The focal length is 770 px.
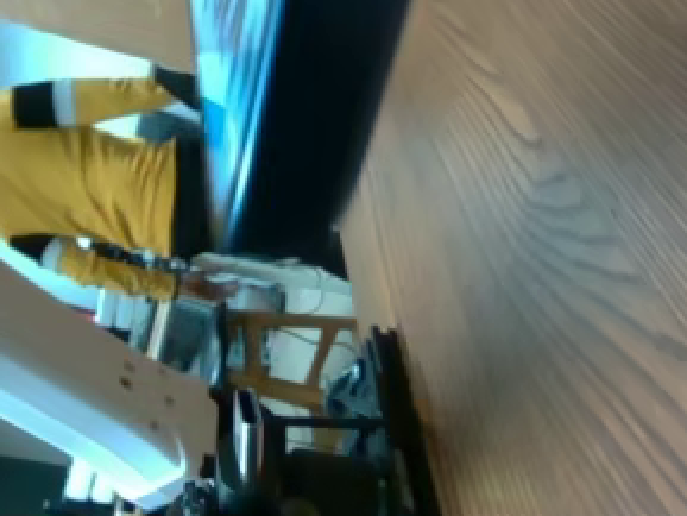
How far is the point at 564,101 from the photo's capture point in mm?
434

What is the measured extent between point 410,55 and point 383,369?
0.294 metres

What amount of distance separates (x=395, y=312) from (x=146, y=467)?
266 millimetres

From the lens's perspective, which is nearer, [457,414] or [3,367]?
[3,367]

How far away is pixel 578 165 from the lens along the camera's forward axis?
0.408 meters

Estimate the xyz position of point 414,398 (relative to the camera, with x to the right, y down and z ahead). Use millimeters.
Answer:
(47, 96, 535)

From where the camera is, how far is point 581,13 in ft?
1.437

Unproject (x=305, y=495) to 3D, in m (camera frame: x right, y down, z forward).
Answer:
(-0.023, 0.141, 0.457)

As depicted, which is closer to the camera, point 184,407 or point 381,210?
point 184,407

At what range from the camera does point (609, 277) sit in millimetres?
365

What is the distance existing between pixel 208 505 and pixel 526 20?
468mm

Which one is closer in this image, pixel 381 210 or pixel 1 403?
pixel 1 403

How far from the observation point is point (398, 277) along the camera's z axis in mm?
612

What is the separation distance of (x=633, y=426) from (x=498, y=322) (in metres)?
0.129

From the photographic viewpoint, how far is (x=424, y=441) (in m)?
0.506

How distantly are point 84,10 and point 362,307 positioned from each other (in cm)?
47.9

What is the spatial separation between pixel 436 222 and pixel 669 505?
29.4 cm

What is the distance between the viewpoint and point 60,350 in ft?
1.142

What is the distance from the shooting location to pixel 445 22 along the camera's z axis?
0.630 metres

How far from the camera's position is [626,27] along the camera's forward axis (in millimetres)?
394

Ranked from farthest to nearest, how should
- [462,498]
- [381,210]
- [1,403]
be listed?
[381,210] > [462,498] > [1,403]

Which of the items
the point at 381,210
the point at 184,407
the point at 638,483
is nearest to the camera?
the point at 638,483

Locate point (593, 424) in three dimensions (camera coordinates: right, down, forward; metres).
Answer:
(0.109, 0.074, 0.353)
